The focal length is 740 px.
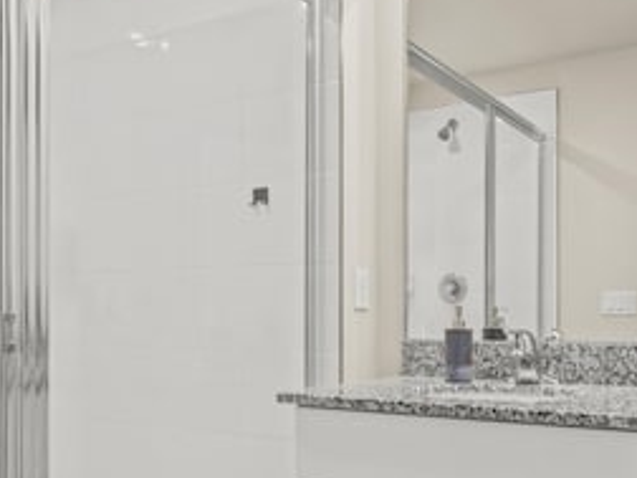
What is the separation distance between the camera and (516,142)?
76.4 inches

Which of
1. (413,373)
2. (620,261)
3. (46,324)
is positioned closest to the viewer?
(46,324)

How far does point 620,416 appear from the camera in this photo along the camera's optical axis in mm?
1139

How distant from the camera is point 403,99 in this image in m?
2.17

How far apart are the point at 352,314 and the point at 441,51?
0.77 meters

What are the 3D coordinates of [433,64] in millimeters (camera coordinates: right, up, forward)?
(332, 477, 2120)

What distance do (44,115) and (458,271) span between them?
106 centimetres

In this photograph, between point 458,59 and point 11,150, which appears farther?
point 458,59

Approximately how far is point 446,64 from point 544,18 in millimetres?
290

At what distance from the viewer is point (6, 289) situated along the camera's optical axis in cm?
143

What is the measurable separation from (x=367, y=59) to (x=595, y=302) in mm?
975

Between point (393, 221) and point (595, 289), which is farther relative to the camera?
point (393, 221)

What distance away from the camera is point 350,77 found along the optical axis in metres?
2.19

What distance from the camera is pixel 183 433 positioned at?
2.11 metres

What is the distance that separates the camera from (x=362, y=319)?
6.93 feet

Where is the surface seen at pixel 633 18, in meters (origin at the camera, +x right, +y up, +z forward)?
(0.77, 0.53, 1.80)

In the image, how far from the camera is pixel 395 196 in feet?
7.08

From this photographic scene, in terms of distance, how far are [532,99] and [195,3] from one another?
0.95 m

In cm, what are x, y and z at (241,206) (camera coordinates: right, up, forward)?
(-20, 8, 216)

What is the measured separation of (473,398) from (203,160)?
1082mm

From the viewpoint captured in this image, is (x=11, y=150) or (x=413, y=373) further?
(x=413, y=373)

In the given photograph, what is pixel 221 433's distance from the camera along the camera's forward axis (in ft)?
6.93

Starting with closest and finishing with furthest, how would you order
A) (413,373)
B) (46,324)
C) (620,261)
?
1. (46,324)
2. (620,261)
3. (413,373)
